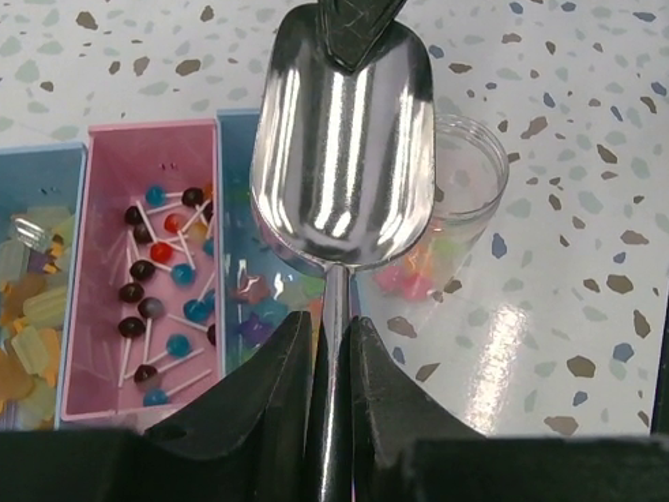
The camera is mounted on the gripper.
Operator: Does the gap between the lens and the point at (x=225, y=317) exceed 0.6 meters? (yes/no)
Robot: No.
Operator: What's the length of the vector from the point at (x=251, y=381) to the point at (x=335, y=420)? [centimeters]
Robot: roughly 2.3 centimeters
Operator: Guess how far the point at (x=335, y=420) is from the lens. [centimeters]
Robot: It's 11.1 centimeters away.
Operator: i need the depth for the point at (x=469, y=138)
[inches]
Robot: Somewhere near 10.6 inches.
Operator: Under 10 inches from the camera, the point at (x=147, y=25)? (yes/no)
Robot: No.
